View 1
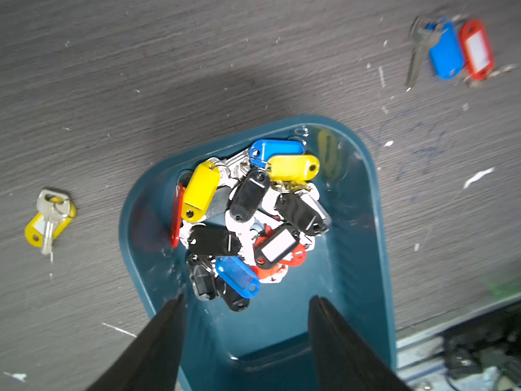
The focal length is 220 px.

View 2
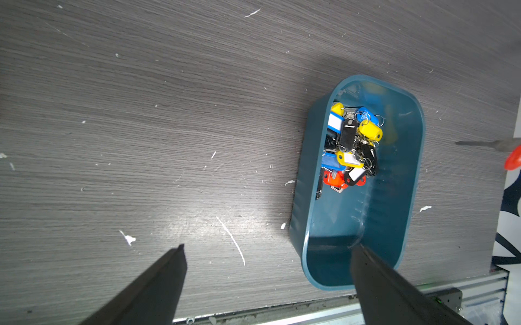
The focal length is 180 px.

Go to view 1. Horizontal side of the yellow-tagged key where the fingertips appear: right
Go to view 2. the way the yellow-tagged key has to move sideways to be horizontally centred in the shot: left.
